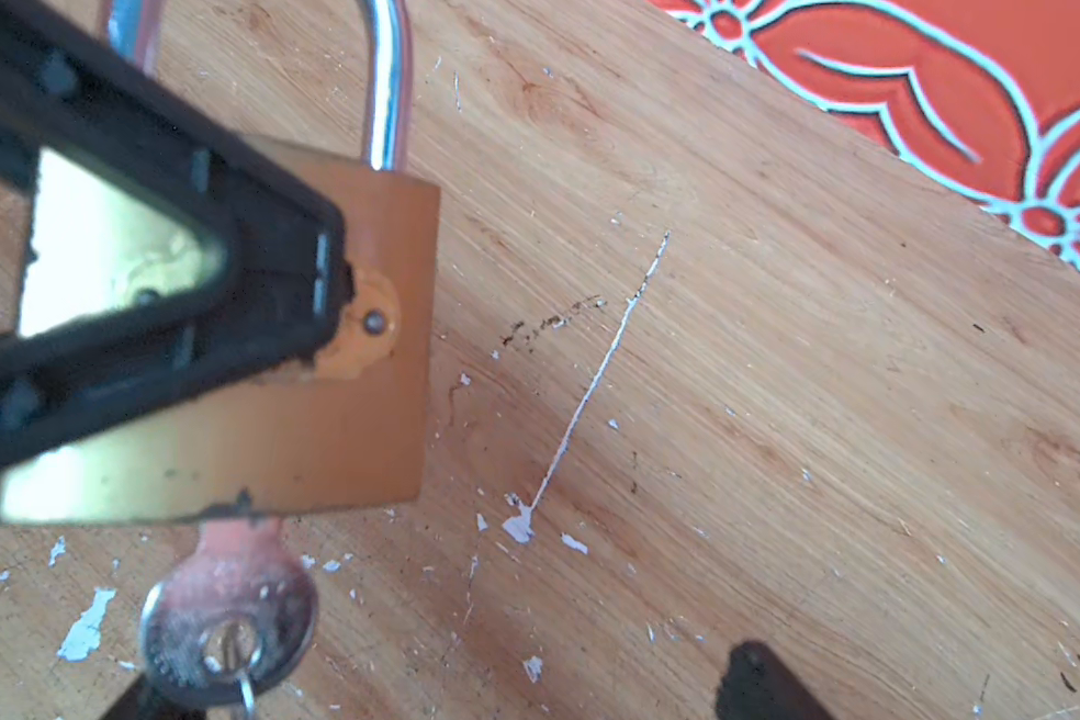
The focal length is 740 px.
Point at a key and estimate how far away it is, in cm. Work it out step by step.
Position in the image: (226, 626)
Opposite edges: (146, 602), (298, 662)
Apparent size = √((298 − 146)² + (662 − 602)²) = 163 px
Physical size ≈ 1.9 cm
Distance from the camera = focal length × physical size / apparent size = 740 × 1.9 / 163 = 8.6 cm
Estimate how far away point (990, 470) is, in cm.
33.1
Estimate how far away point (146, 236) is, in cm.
7.5
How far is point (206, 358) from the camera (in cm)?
7.2
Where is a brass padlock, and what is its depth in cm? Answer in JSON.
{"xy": [303, 423], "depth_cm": 8.4}
